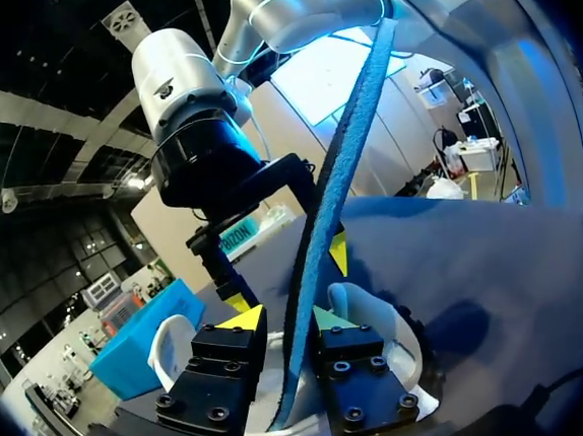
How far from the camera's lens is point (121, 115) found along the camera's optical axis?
3.451 metres

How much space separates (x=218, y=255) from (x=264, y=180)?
8.1cm

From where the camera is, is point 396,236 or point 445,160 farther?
point 445,160

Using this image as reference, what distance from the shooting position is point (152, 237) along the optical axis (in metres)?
2.344

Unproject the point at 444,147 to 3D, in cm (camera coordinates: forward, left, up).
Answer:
(191.8, -175.8, 82.7)

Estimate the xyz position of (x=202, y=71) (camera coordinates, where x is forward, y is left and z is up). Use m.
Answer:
(0.168, 0.089, 0.151)

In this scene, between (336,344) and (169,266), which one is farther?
(169,266)

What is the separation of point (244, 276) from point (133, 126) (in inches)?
236.65

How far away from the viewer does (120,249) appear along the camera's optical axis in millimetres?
5615

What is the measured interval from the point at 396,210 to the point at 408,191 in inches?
83.73

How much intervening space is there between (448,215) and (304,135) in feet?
6.342

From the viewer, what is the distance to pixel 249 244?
5.645 feet

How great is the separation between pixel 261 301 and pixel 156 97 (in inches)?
16.90

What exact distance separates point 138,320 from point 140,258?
6.869m

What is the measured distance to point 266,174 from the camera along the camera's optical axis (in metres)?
0.172

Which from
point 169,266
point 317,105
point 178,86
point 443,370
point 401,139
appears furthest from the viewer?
point 169,266

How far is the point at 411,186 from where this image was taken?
2.194 metres

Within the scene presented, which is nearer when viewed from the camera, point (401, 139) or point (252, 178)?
point (252, 178)

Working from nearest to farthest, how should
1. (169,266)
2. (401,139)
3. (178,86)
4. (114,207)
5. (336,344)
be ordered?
(336,344) < (178,86) < (401,139) < (169,266) < (114,207)

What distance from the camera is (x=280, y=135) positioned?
2.030 meters

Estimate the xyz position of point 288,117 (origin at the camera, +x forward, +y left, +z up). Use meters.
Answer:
(1.979, 0.022, 1.010)

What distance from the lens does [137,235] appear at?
5.802m

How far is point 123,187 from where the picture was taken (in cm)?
561.4
